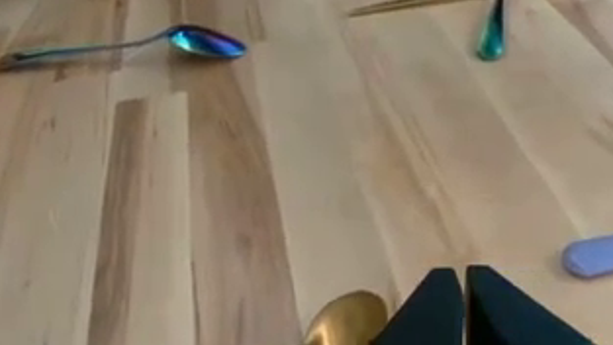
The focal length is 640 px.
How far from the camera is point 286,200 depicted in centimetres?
33.0

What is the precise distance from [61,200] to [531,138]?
10.00 inches

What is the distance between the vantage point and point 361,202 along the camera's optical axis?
32.1cm

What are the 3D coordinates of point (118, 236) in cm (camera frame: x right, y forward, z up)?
(-9.1, 32.8, -3.1)

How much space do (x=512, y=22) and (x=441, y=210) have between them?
20.0 cm

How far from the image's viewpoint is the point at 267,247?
1.007ft

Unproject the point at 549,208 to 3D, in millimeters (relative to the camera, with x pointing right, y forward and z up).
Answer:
(119, 299, -18)

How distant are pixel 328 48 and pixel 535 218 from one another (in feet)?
0.679

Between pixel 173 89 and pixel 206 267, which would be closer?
pixel 206 267

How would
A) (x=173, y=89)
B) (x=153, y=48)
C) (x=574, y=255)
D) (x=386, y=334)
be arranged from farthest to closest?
(x=153, y=48) → (x=173, y=89) → (x=574, y=255) → (x=386, y=334)

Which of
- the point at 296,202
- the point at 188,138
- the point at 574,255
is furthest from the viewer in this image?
the point at 188,138

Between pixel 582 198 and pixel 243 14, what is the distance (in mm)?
301

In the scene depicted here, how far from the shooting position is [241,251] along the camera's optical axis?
12.09 inches

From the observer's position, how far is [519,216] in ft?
0.976

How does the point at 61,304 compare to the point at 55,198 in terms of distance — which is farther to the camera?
the point at 55,198

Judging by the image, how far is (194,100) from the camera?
0.412 meters

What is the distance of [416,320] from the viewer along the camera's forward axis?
81 mm

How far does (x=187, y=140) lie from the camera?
0.381 m

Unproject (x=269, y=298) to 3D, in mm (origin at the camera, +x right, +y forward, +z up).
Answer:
(-15, 283, -55)

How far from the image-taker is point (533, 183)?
0.314 m

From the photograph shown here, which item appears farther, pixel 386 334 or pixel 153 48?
pixel 153 48

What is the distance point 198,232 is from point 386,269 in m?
0.096

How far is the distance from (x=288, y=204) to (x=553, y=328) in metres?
0.255
